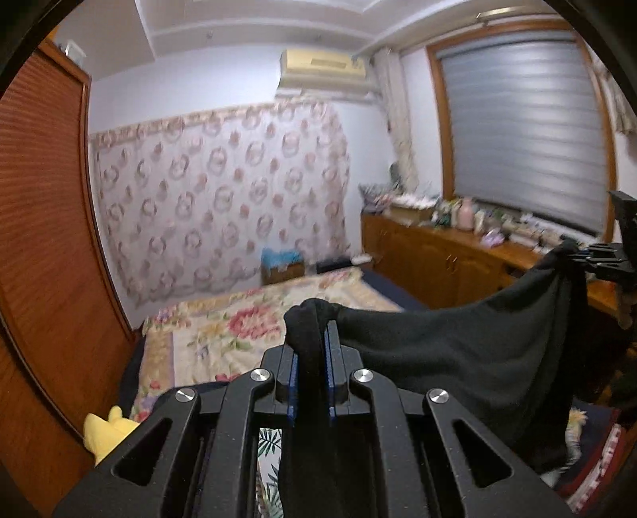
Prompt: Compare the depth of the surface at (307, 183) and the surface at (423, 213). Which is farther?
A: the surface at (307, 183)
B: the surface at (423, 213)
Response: A

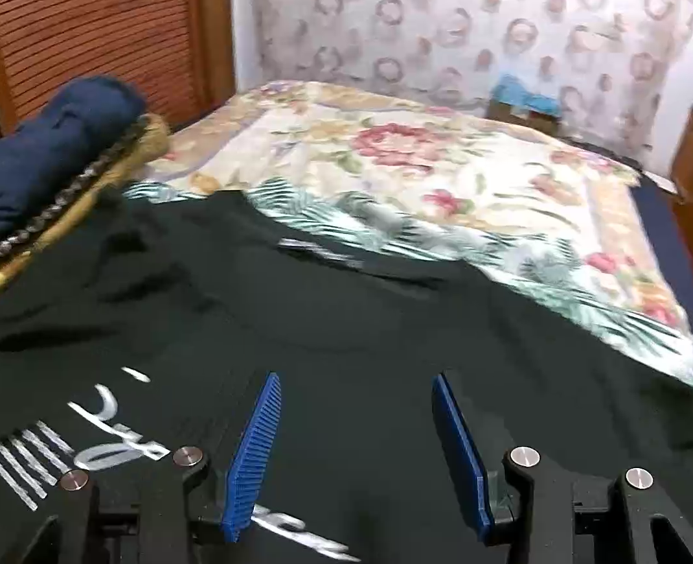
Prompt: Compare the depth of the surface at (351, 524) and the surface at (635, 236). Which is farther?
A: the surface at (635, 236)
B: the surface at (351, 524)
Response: A

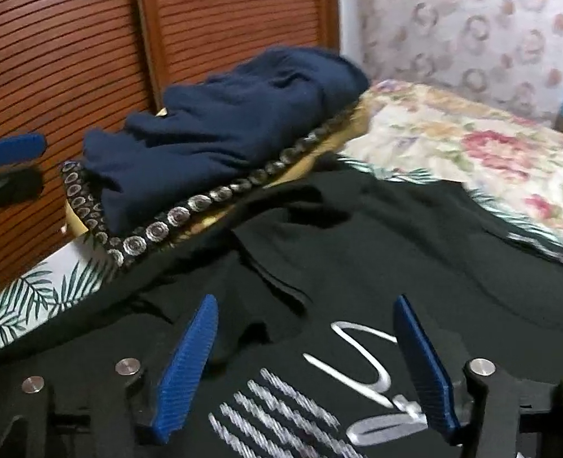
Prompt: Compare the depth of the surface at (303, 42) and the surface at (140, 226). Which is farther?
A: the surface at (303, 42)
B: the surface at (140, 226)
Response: A

